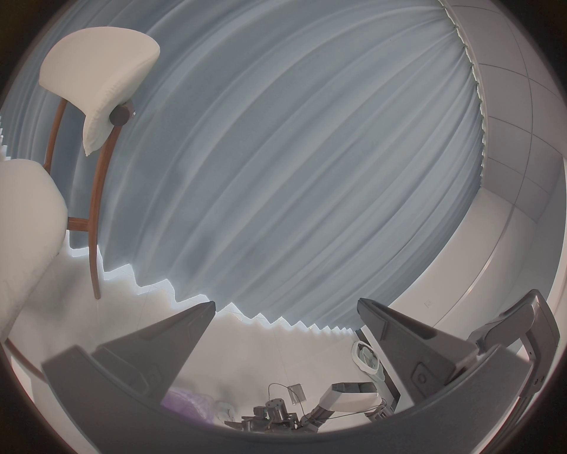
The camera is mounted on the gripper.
### checking depth order, the spot at (x=262, y=266) or the spot at (x=321, y=278) nearer the camera?
the spot at (x=262, y=266)

### distance from camera to the spot at (x=399, y=145)?
approximately 507 mm

### how far away is the spot at (x=362, y=269) from the spot at (x=262, y=266)
approximately 644 mm

### what depth is the spot at (x=272, y=227) at
approximately 610 mm

### Who's farther from the camera here, the spot at (x=314, y=345) or the spot at (x=321, y=269)?
the spot at (x=314, y=345)

### i need the depth for the spot at (x=362, y=269)
approximately 877 mm

